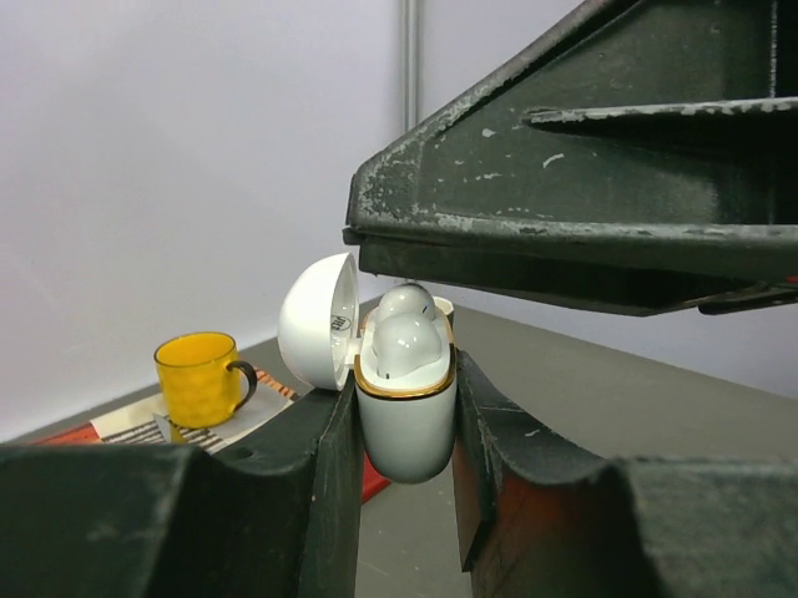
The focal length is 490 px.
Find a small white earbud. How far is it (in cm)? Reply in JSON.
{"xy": [405, 345], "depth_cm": 10.8}
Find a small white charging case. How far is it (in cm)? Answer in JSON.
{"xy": [405, 410], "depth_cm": 10.3}
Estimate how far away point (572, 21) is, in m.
0.087
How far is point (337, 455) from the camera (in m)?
0.085
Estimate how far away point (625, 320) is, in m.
0.785
